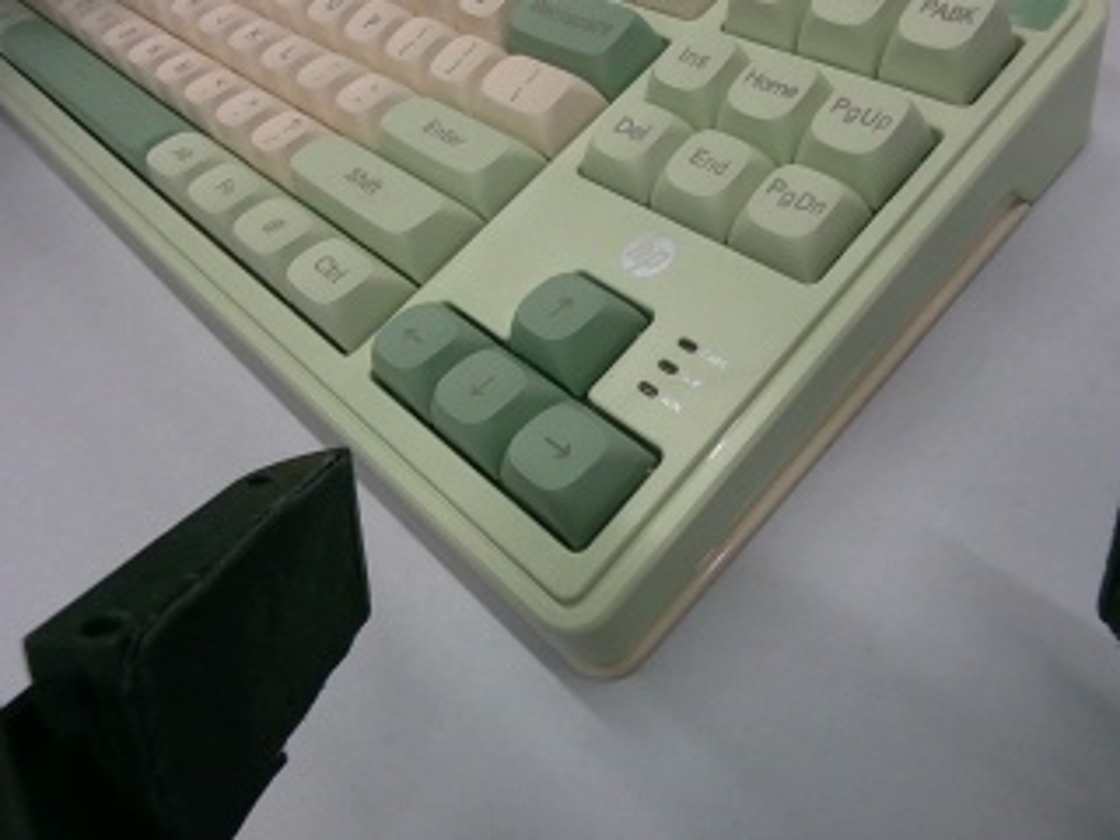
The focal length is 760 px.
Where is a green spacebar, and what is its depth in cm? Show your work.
Pixel: (127, 120)
Endpoints: (71, 111), (108, 68)
Size in the image = √((108 − 71)² + (111 − 68)²) = 57 px
Actual size ≈ 1.6 cm
Depth = focal length × actual size ÷ size in the image = 760 × 1.6 ÷ 57 = 21.3 cm
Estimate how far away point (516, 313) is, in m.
0.13
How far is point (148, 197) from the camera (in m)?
0.18
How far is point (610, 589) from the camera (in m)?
0.11
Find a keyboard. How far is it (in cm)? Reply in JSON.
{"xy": [582, 232], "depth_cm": 14.1}
